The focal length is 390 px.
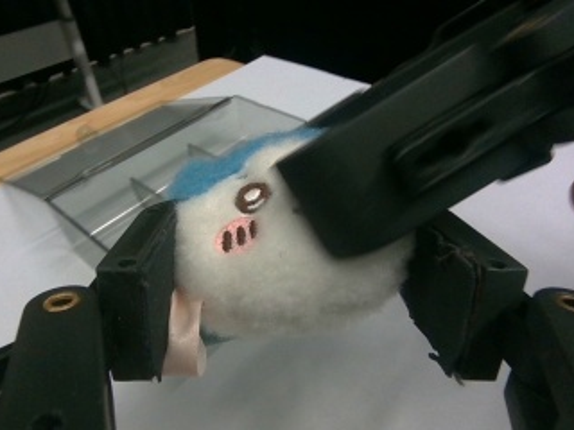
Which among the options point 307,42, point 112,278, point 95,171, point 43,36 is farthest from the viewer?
point 43,36

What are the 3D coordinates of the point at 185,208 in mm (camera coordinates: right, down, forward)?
(-21, -1, 79)

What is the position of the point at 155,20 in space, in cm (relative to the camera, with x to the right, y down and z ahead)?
(-74.3, -109.8, 211.9)

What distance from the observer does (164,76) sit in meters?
1.931

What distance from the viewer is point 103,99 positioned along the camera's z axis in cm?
173.9

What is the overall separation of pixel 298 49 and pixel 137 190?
3.177 feet

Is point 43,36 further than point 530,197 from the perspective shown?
Yes

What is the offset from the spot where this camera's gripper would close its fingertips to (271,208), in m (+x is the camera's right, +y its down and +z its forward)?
(-0.004, -0.008, -0.038)

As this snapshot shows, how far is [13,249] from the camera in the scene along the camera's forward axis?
262mm

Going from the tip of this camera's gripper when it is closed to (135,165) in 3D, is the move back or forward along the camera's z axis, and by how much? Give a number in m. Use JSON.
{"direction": "forward", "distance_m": 0.172}

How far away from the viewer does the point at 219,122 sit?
33.8 centimetres

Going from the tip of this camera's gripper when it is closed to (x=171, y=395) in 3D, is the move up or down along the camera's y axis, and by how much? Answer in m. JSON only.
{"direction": "down", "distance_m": 0.086}

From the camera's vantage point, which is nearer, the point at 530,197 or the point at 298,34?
the point at 530,197

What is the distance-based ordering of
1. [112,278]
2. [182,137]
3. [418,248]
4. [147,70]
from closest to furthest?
[112,278], [418,248], [182,137], [147,70]

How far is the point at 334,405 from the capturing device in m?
0.193

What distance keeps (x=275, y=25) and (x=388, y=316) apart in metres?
1.110

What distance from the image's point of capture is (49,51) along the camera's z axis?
4.836ft

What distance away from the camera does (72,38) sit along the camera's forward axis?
145.0 cm

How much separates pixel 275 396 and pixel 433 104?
0.555 ft

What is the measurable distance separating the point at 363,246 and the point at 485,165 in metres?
0.027

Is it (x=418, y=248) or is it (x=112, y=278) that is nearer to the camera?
(x=112, y=278)

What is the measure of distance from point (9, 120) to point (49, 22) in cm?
47.6

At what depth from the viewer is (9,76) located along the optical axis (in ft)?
4.646

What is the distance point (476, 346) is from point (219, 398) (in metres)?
0.156

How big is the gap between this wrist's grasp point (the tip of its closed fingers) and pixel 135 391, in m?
0.142

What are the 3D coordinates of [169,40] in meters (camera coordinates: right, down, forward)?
(-0.705, -1.049, 2.264)

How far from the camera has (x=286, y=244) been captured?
7.4 cm
